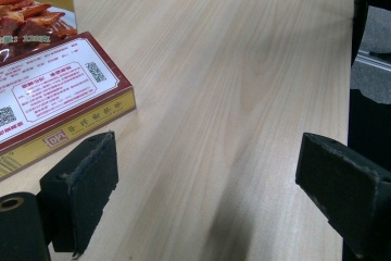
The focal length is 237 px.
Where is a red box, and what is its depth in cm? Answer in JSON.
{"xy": [32, 109], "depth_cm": 12.5}
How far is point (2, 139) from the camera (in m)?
0.12
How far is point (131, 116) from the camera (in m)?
0.15
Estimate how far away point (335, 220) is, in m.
0.07
